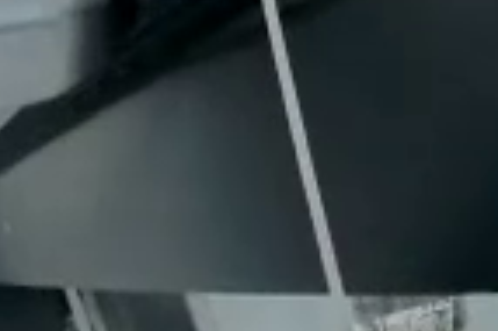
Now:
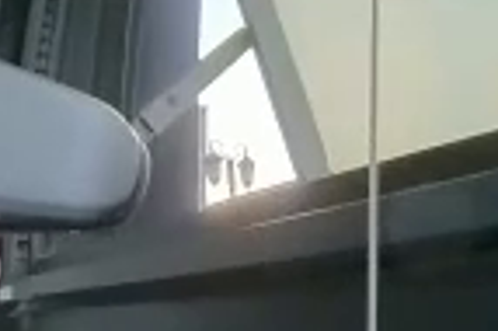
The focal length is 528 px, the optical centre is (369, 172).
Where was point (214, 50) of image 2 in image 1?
out of view
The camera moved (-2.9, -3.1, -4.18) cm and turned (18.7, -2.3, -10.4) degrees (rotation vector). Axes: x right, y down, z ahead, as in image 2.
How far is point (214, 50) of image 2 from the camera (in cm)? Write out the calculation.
Match in image 1: out of view, so can't triangulate
Estimated depth: about 59.1 cm
